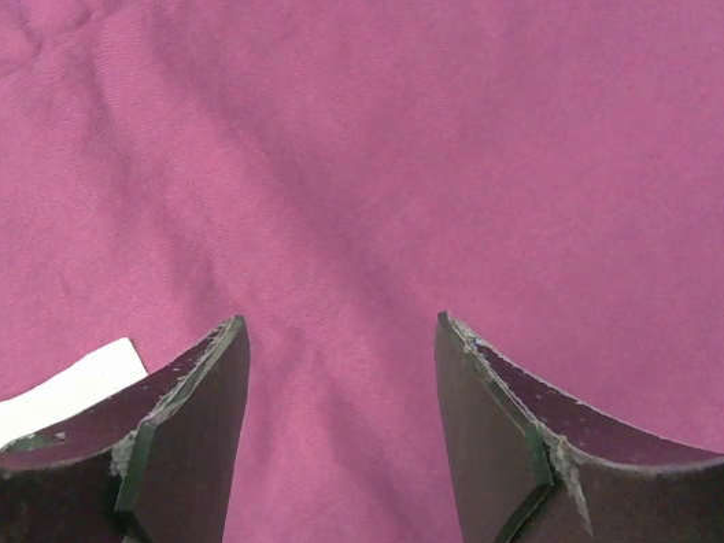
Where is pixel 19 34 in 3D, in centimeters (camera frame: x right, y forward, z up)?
(-14.5, 24.4, 10.0)

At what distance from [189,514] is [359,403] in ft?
0.514

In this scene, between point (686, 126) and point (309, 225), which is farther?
point (686, 126)

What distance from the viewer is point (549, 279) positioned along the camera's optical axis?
268mm

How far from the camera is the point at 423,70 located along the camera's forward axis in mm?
271

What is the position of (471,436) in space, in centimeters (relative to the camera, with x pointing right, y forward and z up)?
(2.0, 10.9, -3.0)

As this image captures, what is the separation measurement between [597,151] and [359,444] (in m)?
0.173

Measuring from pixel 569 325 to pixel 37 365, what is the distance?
0.224 meters

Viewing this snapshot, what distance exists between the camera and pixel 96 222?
24.0cm

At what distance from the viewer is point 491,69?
10.89 inches

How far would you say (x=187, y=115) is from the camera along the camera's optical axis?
0.251 meters

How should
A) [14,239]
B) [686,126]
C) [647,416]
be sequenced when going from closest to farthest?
[14,239] → [647,416] → [686,126]

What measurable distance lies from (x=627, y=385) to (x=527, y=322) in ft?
0.176

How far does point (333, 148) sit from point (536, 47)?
0.365ft

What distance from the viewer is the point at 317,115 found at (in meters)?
0.260

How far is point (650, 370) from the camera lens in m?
0.269

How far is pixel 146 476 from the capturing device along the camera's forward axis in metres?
0.074

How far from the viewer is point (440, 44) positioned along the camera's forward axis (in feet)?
0.899

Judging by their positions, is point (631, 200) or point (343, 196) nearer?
point (343, 196)

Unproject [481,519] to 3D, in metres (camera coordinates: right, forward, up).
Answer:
(0.021, 0.102, -0.042)

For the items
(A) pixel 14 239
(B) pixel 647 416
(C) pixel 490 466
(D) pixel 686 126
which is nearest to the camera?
(C) pixel 490 466

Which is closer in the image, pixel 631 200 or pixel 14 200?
pixel 14 200
